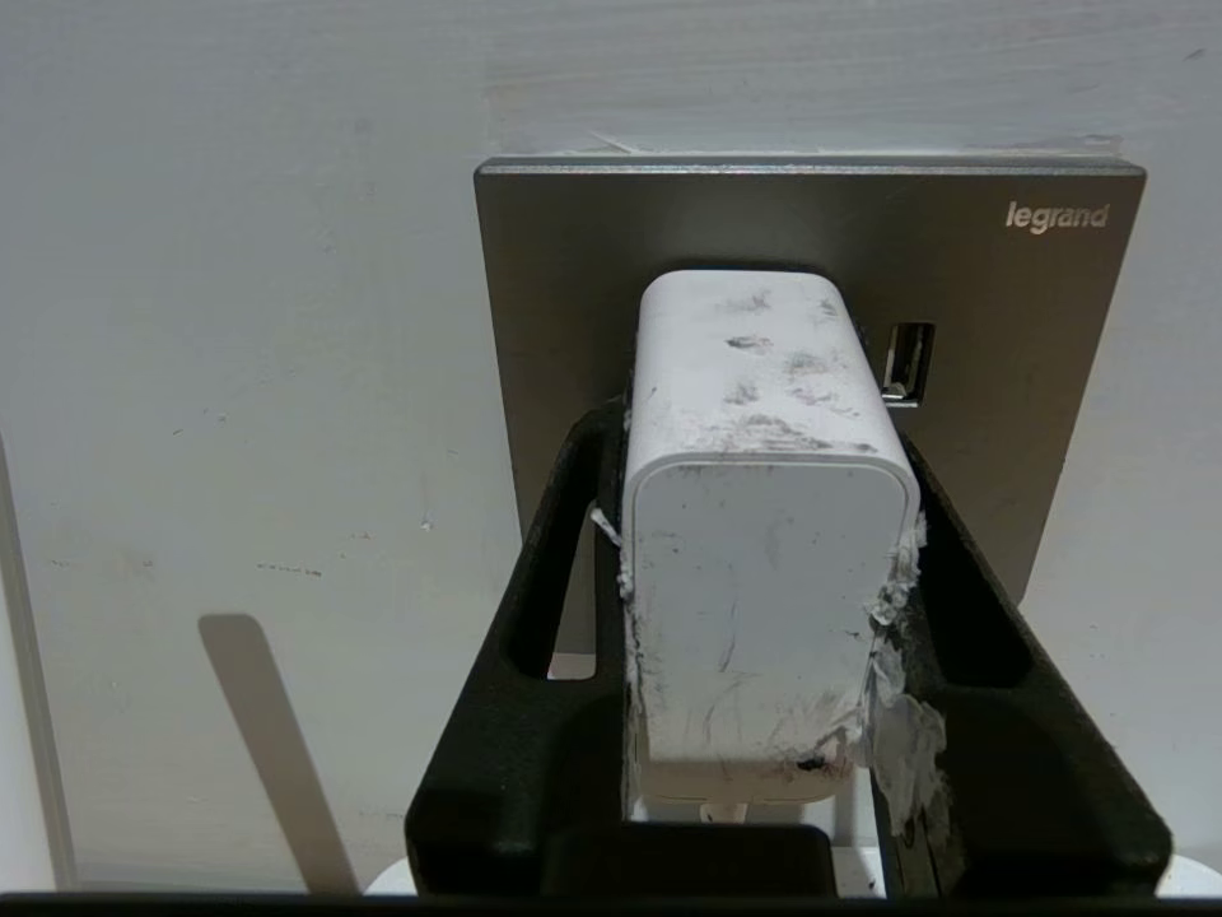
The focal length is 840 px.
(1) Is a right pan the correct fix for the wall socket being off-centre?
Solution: Yes.
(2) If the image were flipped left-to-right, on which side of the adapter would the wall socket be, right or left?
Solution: Left.
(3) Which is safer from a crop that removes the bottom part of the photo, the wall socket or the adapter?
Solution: The wall socket.
